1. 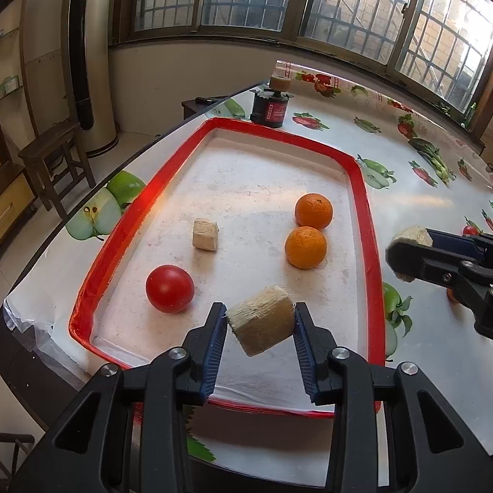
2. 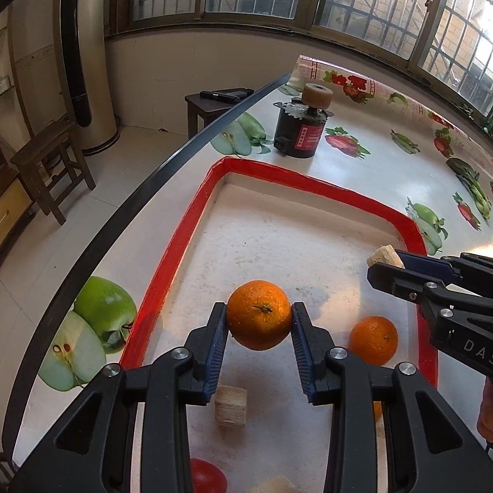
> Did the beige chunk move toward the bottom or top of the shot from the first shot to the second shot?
bottom
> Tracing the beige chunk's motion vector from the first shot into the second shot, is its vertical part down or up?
down
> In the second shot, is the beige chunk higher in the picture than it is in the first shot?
no
